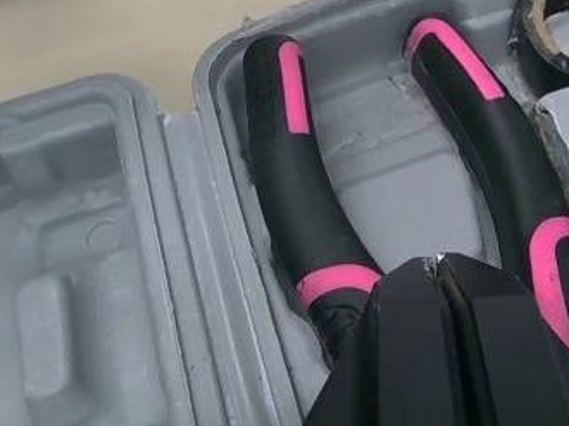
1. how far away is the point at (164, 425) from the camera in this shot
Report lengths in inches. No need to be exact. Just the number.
4
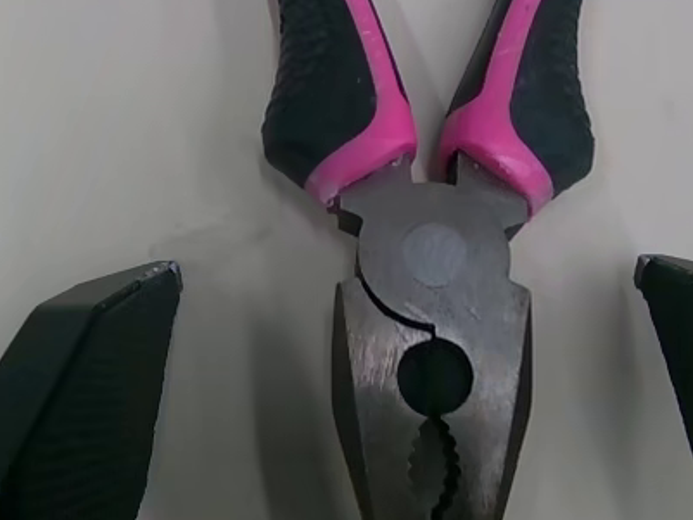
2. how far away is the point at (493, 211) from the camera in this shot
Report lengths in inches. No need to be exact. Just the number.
4
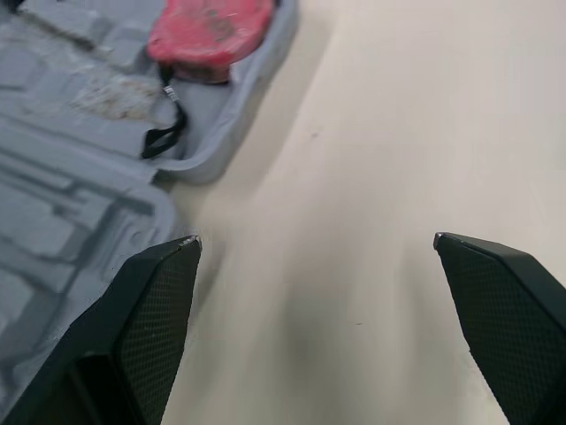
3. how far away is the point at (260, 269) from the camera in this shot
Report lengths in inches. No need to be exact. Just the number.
5
